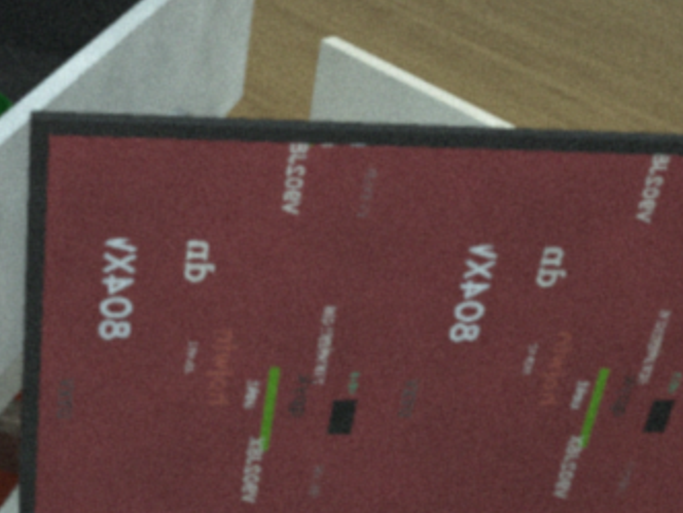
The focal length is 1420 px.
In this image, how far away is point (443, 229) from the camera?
715mm

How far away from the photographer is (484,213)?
2.347ft

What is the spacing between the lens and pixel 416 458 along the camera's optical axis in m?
0.792

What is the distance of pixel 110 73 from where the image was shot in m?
0.759

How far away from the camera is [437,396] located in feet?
2.531

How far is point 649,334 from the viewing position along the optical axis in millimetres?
779

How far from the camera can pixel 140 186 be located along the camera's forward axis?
66.7 centimetres

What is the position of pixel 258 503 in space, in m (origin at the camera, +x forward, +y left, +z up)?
(0.786, 0.046, -0.138)

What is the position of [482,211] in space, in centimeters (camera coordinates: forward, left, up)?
(71.4, -7.0, 2.2)

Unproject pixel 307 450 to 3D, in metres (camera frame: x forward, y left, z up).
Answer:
(0.773, 0.019, -0.106)

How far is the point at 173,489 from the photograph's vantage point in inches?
30.25

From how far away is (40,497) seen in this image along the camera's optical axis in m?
0.753
